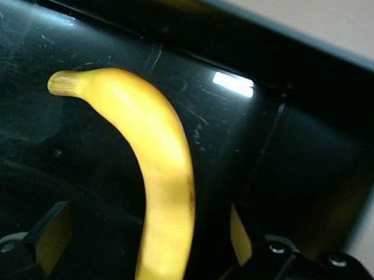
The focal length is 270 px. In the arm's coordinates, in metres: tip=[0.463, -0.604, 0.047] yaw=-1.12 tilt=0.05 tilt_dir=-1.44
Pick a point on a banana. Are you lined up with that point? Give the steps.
Banana: pixel (155, 168)
Spot straight below the gripper: (151, 211)
Gap right in the picture ≈ 0.003 m
Gap up in the picture ≈ 0.030 m
Picture right, in the arm's axes = (cos(yaw), sin(yaw)) = (cos(-1.12), sin(-1.12)) = (0.436, -0.900)
Picture up, in the arm's axes = (-sin(yaw), cos(yaw)) = (0.900, 0.436)
Move = gap right × picture right + gap up × picture up = 0.003 × (0.436, -0.900) + 0.030 × (0.900, 0.436) = (0.028, 0.010) m
New position = tip + move = (0.463, -0.604) + (0.028, 0.010) = (0.491, -0.594) m
Length of the move = √(0.028² + 0.010²) = 0.030 m
Lined up (within 0.02 m)? 0.030 ≥ 0.02, so no
